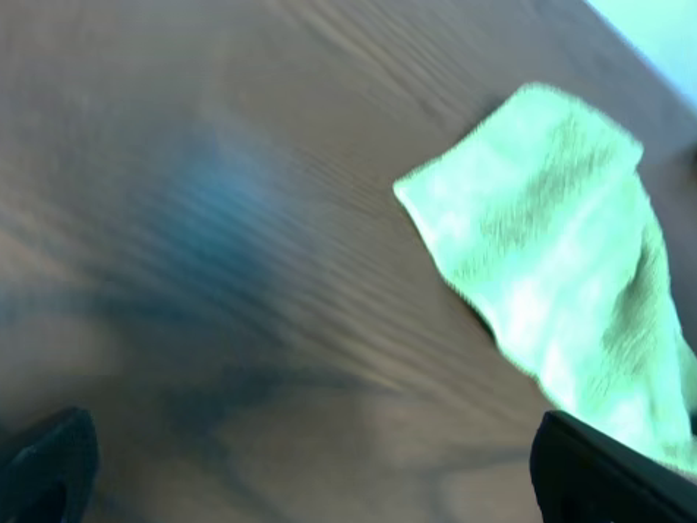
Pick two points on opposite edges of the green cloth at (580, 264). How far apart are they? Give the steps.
Real size ≈ 22.2 cm
Edge pixels: (478, 128), (691, 410)
Size in the image = √((691 - 478)² + (410 - 128)²) = 353 px
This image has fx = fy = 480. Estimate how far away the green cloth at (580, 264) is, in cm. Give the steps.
Depth = focal length × real size / size in the image = 480 × 22.2 / 353 = 30.2 cm
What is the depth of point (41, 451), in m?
0.077
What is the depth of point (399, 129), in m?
0.280
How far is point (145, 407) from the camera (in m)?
0.160
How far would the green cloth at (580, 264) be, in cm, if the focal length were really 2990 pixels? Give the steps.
Depth = focal length × real size / size in the image = 2990 × 22.2 / 353 = 188.0 cm
